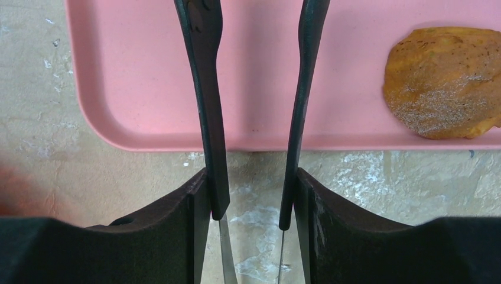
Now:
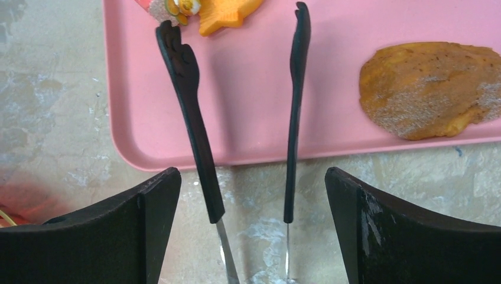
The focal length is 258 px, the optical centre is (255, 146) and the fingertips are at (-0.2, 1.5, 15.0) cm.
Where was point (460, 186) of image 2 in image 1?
[464, 187]
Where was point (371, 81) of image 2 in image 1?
[404, 70]
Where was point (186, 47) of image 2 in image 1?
out of view
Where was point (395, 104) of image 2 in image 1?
[427, 101]
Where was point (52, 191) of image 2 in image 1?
[3, 162]
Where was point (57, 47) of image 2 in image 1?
out of view
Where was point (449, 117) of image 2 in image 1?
[479, 120]
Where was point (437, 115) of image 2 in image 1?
[468, 118]
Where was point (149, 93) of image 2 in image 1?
[128, 49]
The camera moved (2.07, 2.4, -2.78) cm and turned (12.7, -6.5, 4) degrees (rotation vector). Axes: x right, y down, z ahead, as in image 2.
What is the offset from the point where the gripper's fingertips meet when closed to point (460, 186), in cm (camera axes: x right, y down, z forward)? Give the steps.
Same point in image 1: (464, 187)
Lens distortion: small
Without the rotation = (464, 187) rotated by (-12.7, 6.5, -4) degrees = (538, 238)
Shift in x = 538 - 460 = 78 px
Pixels from centre = 538 - 255 = 283 px
Depth = (focal length · move right - pixels from centre · move ahead) / shift = (258 · 2.07 - 283 · (-2.78)) / 78 = (534.06 - (-786.74)) / 78 = 1320.8 / 78 = 16.9 cm
Right of the camera ≈ 13.7 cm
Down from the camera ≈ 2.7 cm
Offset = (right, down, depth) - fingertips = (13.7, 2.7, 16.9) - (-0.2, 1.5, 15.0) = (13.9, 1.2, 1.9) cm
Between the fingers? no
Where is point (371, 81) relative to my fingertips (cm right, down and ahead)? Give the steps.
Same point in image 1: (404, 70)
Lens distortion: small
Without the rotation = (404, 70) rotated by (-12.7, 6.5, -4) degrees = (434, 115)
Shift in x = 434 - 371 = 63 px
Pixels from centre = 434 - 255 = 179 px
Depth = (focal length · move right - pixels from centre · move ahead) / shift = (258 · 2.07 - 179 · (-2.78)) / 63 = (534.06 - (-497.62)) / 63 = 1031.68 / 63 = 16.4 cm
Right of the camera = (x - centre x) · depth / focal length = (371 - 255) · 16.4 / 258 = 7.4 cm
Down from the camera = (y - centre y) · depth / focal length = (81 - 146) · 16.4 / 258 = -4.1 cm
Offset = (right, down, depth) - fingertips = (7.4, -4.1, 16.4) - (-0.2, 1.5, 15.0) = (7.6, -5.6, 1.4) cm
Between the fingers? no
